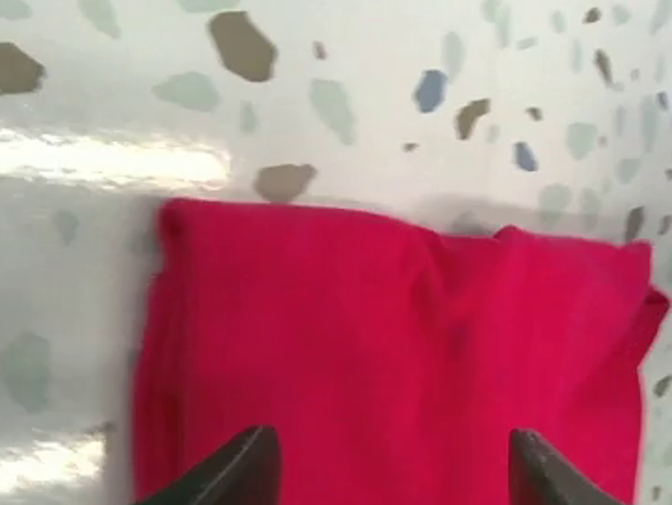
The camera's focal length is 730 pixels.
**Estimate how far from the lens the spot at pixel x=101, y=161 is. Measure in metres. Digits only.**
0.185

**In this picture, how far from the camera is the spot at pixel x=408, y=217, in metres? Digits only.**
0.248

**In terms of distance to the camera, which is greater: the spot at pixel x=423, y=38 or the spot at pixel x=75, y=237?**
spot at pixel x=423, y=38

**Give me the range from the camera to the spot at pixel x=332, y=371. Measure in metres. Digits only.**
0.210

